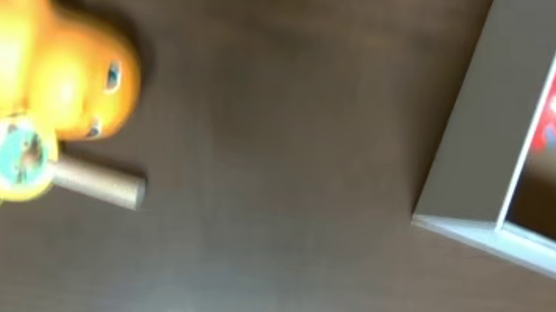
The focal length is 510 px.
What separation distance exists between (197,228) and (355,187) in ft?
0.33

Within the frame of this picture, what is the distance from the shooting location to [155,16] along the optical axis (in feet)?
1.02

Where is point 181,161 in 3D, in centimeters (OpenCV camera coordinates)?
(-5.9, 0.4, 30.6)

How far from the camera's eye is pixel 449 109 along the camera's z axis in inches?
12.85

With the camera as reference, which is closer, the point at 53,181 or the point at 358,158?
the point at 53,181

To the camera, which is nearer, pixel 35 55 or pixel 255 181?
pixel 35 55

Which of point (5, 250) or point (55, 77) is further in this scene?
point (5, 250)

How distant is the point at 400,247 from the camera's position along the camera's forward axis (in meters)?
0.32

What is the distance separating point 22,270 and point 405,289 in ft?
0.77

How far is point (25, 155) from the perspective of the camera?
28.5 cm

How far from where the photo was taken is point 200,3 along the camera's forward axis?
315 millimetres

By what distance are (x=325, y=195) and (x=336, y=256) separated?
3.8cm

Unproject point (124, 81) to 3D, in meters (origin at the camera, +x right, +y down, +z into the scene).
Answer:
(-0.077, -0.037, 0.252)

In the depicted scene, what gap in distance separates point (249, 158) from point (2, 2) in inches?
6.14

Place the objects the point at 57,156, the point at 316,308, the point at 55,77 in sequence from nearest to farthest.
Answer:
the point at 55,77 < the point at 57,156 < the point at 316,308

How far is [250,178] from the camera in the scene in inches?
12.19

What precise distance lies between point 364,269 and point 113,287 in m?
0.15

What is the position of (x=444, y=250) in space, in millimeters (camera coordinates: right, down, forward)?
(102, 59, 318)

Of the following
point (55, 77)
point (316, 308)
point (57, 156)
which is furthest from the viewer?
point (316, 308)

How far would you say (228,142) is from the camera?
12.20 inches

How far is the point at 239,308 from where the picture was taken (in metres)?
0.30

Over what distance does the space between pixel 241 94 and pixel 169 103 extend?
44 mm

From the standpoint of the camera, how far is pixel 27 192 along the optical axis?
0.939 ft
